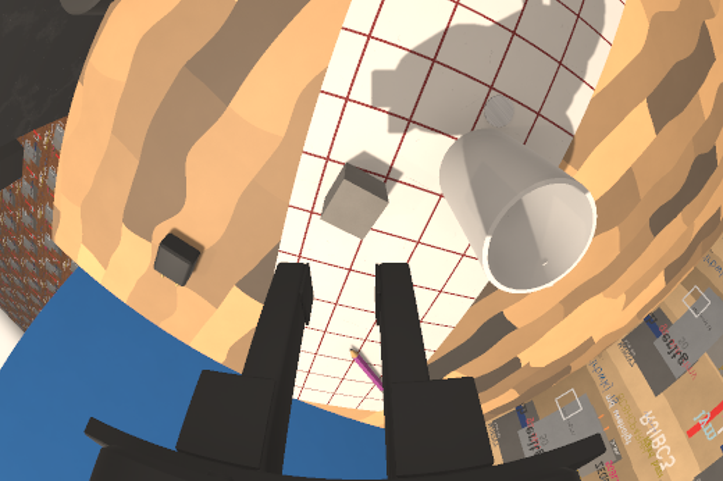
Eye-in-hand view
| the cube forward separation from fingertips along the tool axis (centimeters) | 9.5 |
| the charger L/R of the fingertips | left |
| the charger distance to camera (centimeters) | 24.1 |
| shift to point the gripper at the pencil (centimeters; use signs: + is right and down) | (0.9, 25.3) |
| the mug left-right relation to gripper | right |
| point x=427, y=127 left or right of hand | right |
